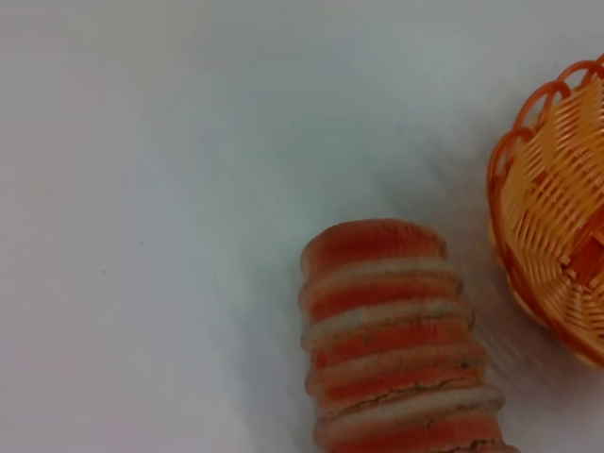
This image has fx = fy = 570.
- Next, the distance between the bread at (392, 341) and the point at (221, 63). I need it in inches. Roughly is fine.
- ~6 inches
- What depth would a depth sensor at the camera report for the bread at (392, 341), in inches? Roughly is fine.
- ~7 inches
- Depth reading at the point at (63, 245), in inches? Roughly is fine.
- ~9 inches
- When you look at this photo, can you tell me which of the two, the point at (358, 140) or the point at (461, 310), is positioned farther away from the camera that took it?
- the point at (358, 140)
